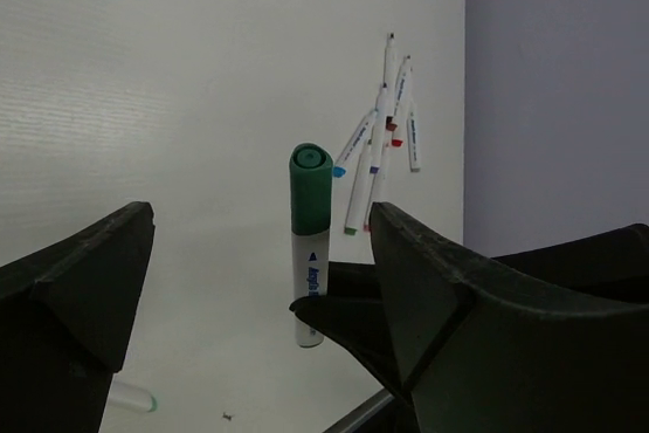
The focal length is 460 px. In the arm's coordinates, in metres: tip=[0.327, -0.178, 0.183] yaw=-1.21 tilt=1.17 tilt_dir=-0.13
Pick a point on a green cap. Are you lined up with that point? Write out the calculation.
Green cap: pixel (310, 159)
Going straight down, the gripper lands at: (260, 209)
Offset right in the image ≈ -0.007 m, ignoring height (the point only appears right of the landing spot because of the viewpoint)
Offset up in the image ≈ 0.015 m
Image right, in the arm's axes = (cos(yaw), sin(yaw)) = (cos(-1.21), sin(-1.21)) = (0.353, -0.936)
Image up, in the arm's axes = (-sin(yaw), cos(yaw)) = (0.936, 0.353)
Move = offset right × image right + offset up × image up = -0.007 × (0.353, -0.936) + 0.015 × (0.936, 0.353) = (0.012, 0.012) m
Goal = tip + move = (0.327, -0.178) + (0.012, 0.012) = (0.339, -0.166) m
Distance to move = √(0.012² + 0.012²) = 0.017 m
Lined up (within 0.02 m)? 0.017 < 0.02, so yes
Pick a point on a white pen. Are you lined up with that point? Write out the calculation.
White pen: pixel (364, 129)
Going straight down, the gripper lands at: (260, 209)
Offset right in the image ≈ 0.339 m
Offset up in the image ≈ 0.071 m
Image right, in the arm's axes = (cos(yaw), sin(yaw)) = (cos(-1.21), sin(-1.21)) = (0.353, -0.936)
Image up, in the arm's axes = (-sin(yaw), cos(yaw)) = (0.936, 0.353)
Move = offset right × image right + offset up × image up = 0.339 × (0.353, -0.936) + 0.071 × (0.936, 0.353) = (0.186, -0.292) m
Goal = tip + move = (0.327, -0.178) + (0.186, -0.292) = (0.513, -0.470) m
Distance to move = √(0.186² + (-0.292)²) = 0.346 m
Lined up (within 0.02 m)? 0.346 ≥ 0.02, so no
